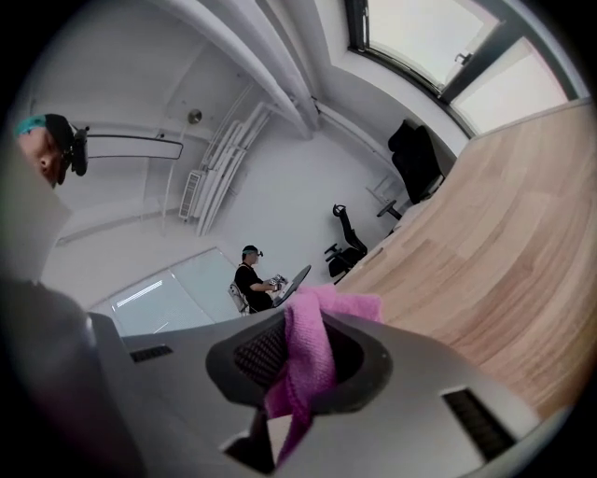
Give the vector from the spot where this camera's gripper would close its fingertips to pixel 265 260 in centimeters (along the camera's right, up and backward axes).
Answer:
(-69.8, -32.8, -251.4)

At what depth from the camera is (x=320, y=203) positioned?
2.058 meters

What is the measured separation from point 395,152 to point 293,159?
1438 mm

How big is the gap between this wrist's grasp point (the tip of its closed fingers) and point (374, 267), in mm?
429

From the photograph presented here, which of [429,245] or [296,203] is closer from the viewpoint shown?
[429,245]

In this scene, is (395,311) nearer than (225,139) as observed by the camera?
Yes

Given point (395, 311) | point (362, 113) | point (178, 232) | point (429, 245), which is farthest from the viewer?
point (178, 232)

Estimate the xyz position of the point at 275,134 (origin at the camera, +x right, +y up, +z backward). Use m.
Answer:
(-0.438, 1.712, -1.973)

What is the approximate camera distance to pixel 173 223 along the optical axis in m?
2.227

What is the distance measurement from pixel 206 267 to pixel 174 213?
1415 millimetres

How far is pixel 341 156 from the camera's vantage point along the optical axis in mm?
1781

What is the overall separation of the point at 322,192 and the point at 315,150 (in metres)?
0.637

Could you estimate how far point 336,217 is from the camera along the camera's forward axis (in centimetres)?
203.8

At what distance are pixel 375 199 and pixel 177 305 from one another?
10.452 ft

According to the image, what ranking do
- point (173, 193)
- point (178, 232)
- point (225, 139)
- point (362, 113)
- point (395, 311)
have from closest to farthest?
point (395, 311)
point (362, 113)
point (225, 139)
point (173, 193)
point (178, 232)

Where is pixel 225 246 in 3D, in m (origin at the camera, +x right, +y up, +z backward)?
(-1.628, -0.147, -2.762)

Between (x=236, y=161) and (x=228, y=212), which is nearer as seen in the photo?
(x=236, y=161)

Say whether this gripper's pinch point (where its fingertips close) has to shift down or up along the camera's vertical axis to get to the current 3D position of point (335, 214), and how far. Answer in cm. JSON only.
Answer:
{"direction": "up", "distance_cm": 39.9}

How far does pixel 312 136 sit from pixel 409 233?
2.081m

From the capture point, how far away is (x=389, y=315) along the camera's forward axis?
0.245 meters

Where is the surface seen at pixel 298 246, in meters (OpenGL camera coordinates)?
(-0.075, -0.116, -2.343)

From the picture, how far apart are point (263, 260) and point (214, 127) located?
8.041ft

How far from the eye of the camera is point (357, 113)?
120.8 centimetres

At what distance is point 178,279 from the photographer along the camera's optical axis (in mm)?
1758

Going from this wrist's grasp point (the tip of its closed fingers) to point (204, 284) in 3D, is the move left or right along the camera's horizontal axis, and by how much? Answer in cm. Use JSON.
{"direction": "left", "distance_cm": 161.4}

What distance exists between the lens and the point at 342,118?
126.8 centimetres

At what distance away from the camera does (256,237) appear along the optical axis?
2551 mm
